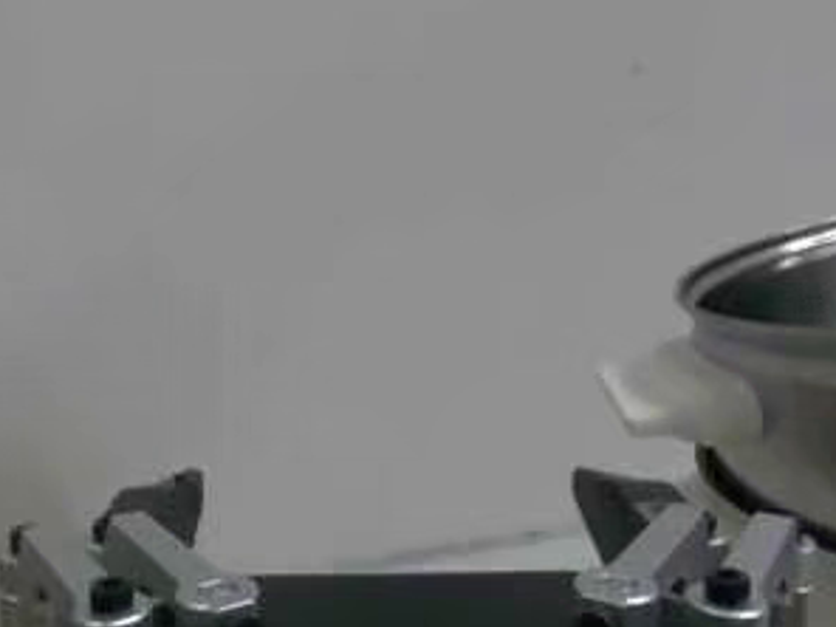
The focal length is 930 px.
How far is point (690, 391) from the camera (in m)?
0.335
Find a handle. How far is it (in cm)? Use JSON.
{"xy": [682, 399], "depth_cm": 33.5}
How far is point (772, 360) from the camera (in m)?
0.307
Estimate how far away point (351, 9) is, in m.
0.668
